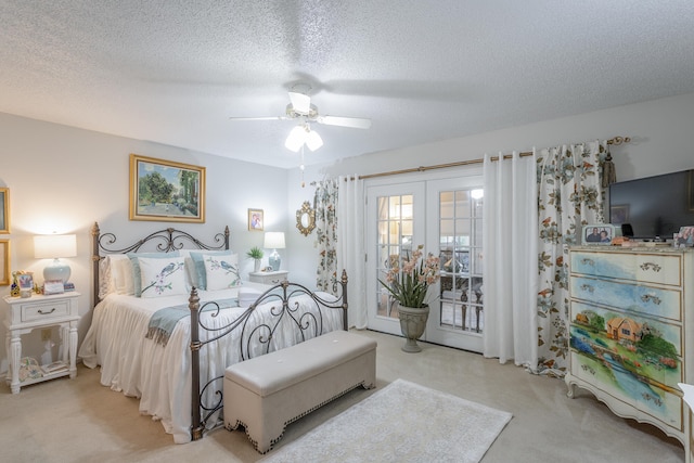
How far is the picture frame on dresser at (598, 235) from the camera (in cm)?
275.2
